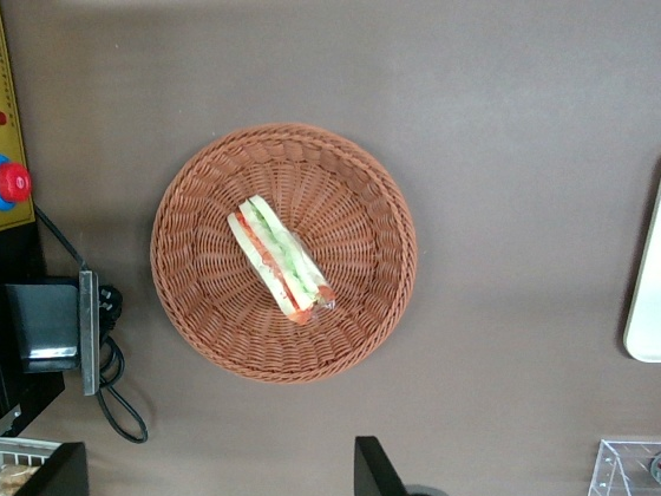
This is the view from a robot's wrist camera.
Which item needs only a narrow doorway for the arm to carry it through, the basket at (326, 188) or the sandwich?
the sandwich
If a label said the sandwich is longer than the basket at (326, 188), would the label be inaccurate?
yes
